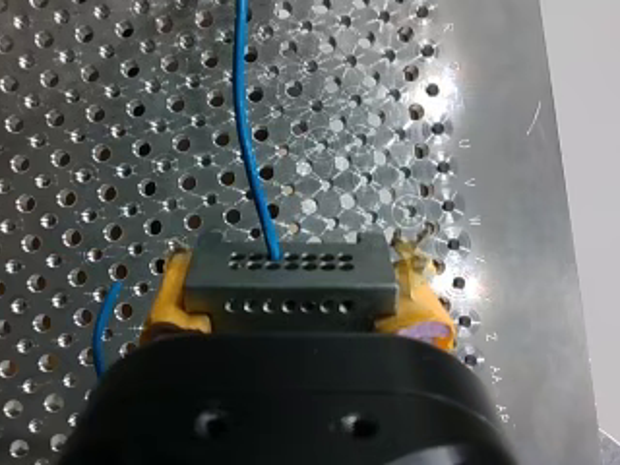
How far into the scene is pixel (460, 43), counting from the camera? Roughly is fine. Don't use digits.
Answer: three hundred twenty-two millimetres
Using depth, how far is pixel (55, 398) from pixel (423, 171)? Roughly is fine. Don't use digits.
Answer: two hundred twenty-seven millimetres
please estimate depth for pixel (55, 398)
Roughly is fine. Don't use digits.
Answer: two hundred ninety-nine millimetres
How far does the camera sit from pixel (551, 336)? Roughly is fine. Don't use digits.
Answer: three hundred nineteen millimetres
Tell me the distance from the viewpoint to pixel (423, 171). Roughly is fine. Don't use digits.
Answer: three hundred fifteen millimetres
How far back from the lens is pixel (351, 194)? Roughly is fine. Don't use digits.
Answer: three hundred thirteen millimetres
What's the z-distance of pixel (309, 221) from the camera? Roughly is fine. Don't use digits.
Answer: three hundred eleven millimetres
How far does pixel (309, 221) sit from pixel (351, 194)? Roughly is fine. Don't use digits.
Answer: twenty-seven millimetres
